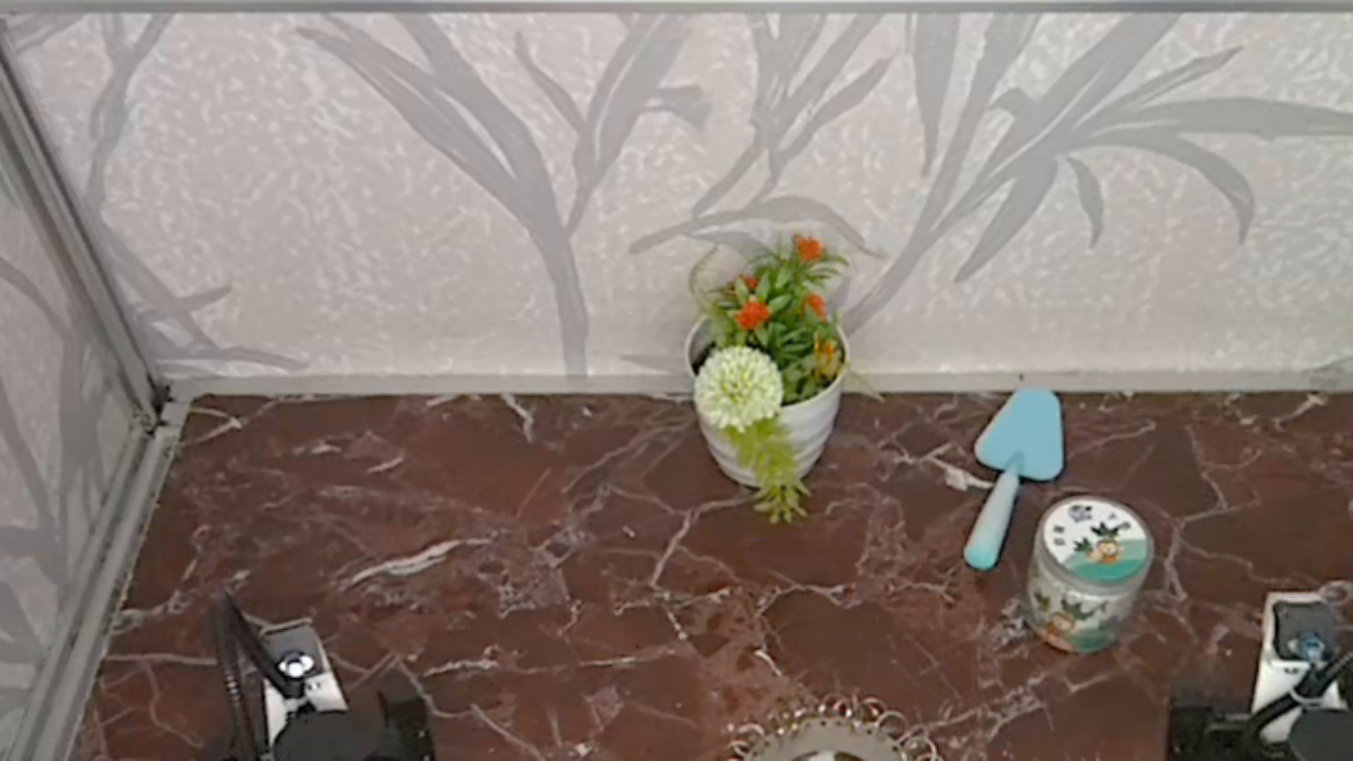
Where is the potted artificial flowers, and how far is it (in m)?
(765, 353), 1.051 m
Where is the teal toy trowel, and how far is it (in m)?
(1026, 436), 1.194 m
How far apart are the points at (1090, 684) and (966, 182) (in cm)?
41.4
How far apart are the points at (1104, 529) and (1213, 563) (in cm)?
14.8
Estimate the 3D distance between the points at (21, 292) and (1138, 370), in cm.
95.5
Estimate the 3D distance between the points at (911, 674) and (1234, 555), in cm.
29.4
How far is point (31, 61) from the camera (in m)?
1.029
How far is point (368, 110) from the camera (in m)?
1.072
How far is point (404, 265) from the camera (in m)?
1.190
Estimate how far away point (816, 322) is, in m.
1.087
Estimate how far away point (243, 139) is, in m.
1.089
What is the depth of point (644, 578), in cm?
111.3
